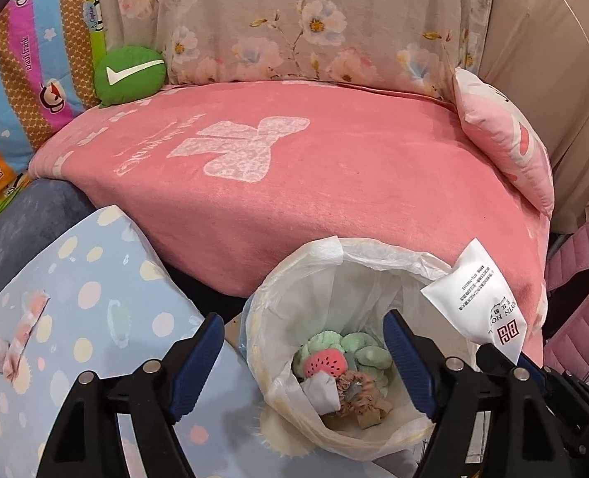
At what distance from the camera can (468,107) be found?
40.8cm

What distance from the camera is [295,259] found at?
285 mm

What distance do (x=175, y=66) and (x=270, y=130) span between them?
79.3cm

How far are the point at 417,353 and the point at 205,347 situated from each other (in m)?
0.083

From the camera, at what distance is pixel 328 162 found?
40.0 cm

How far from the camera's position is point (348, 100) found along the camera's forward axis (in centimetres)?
63.8

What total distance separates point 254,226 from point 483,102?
22.44 inches

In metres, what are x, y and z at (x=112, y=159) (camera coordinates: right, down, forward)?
(-0.402, -0.178, 0.438)

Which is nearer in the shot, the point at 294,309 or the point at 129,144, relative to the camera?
the point at 294,309

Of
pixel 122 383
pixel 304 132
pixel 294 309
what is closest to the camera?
pixel 122 383

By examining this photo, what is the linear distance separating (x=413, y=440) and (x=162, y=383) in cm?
21.2

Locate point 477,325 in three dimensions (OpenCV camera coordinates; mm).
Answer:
(115, 54, 123)

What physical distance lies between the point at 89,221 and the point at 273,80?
0.801 meters

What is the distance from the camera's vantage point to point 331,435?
0.163m

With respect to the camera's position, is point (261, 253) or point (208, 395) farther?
point (261, 253)

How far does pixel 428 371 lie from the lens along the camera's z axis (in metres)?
0.069

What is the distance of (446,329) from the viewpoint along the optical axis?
0.264 meters

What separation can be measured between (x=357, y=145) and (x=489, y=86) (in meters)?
0.488

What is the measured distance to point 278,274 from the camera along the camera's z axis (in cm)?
27.3

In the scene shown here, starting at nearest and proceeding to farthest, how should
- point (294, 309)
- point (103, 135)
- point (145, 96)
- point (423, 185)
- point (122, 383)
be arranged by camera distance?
point (122, 383) < point (294, 309) < point (423, 185) < point (103, 135) < point (145, 96)

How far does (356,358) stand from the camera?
38.0 cm

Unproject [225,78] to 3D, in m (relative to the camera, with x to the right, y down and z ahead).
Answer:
(-0.285, -0.662, 0.870)

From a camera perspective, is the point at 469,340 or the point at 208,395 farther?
the point at 208,395
